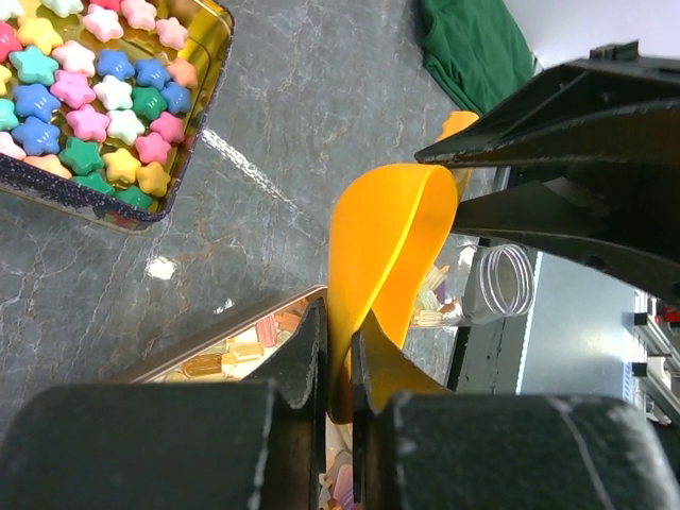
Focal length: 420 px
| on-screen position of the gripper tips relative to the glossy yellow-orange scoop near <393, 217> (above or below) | below |
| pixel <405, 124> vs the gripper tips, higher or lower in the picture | higher |
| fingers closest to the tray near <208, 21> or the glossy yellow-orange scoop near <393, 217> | glossy yellow-orange scoop |
